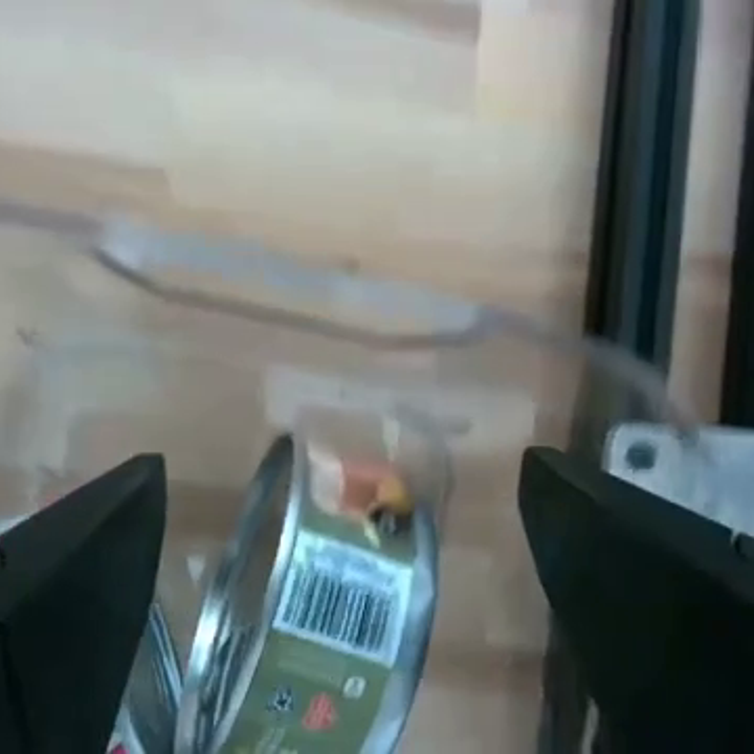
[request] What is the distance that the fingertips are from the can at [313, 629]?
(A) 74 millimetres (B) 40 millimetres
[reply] (B)
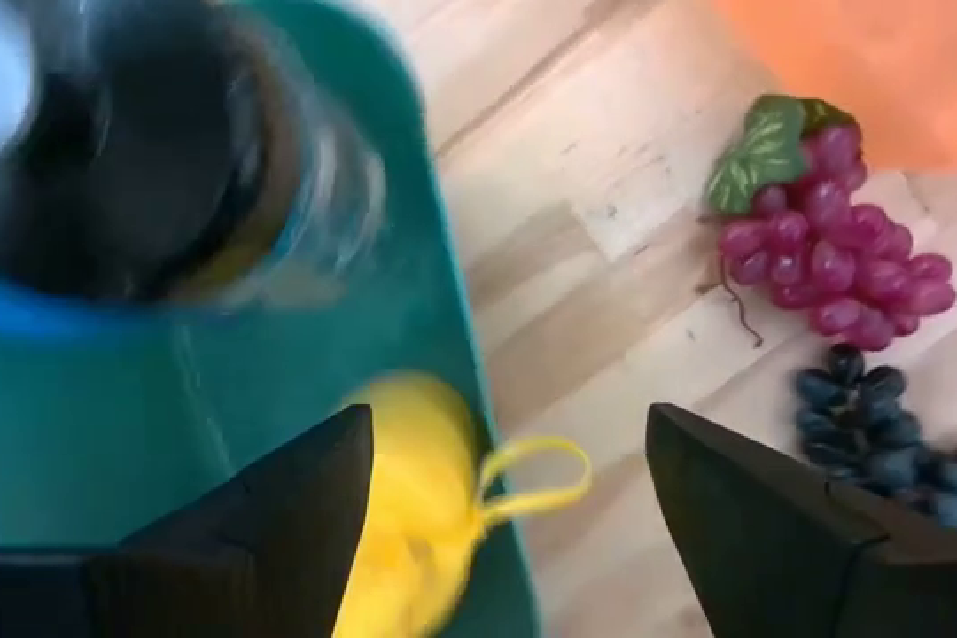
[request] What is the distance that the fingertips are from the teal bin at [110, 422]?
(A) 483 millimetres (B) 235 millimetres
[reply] (B)
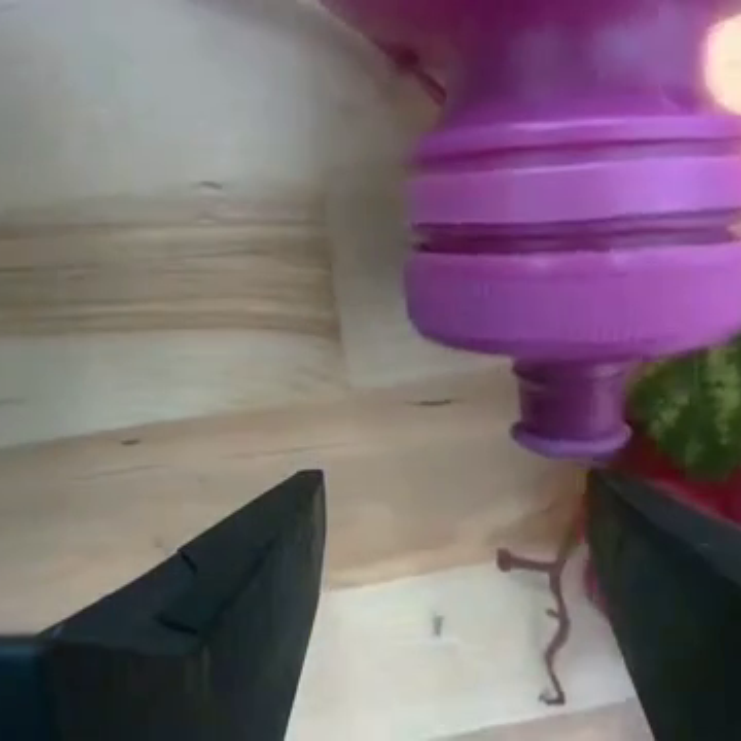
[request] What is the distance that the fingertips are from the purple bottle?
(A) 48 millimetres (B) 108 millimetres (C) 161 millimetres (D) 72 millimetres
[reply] (A)
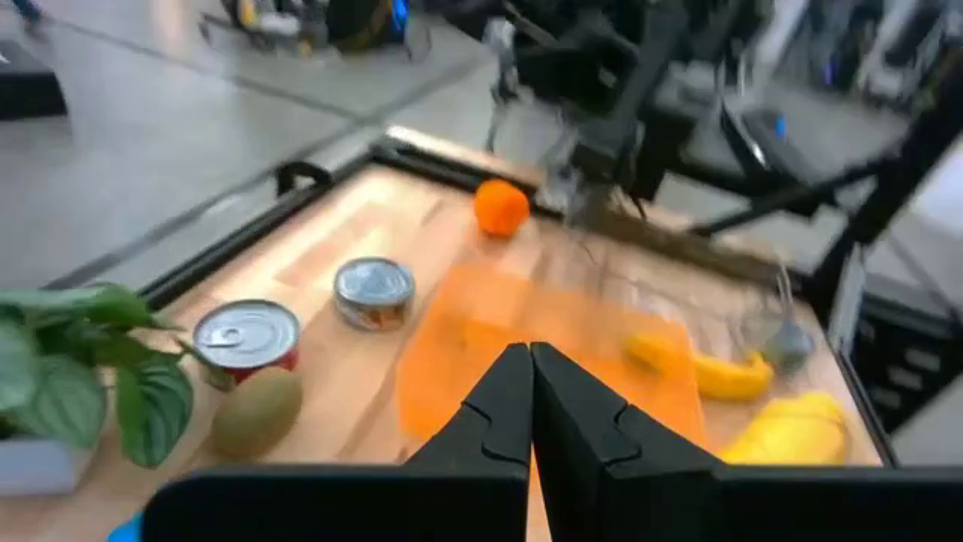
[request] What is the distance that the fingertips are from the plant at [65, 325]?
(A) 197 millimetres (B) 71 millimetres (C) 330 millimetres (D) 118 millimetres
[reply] (C)
